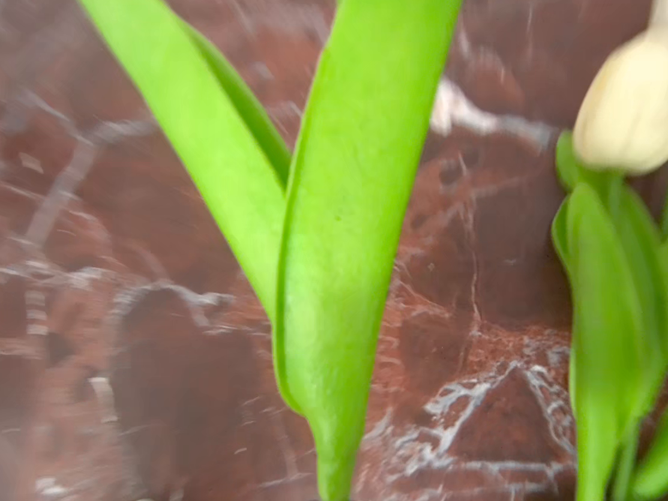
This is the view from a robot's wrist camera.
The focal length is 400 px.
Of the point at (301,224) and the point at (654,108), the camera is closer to the point at (301,224).
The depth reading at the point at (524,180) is 19.5 cm.
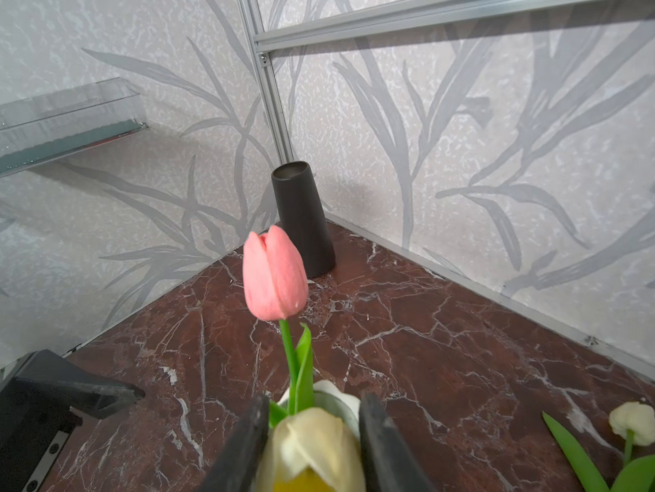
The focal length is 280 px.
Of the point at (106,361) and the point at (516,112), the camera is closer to the point at (516,112).
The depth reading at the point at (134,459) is 37.4 cm.
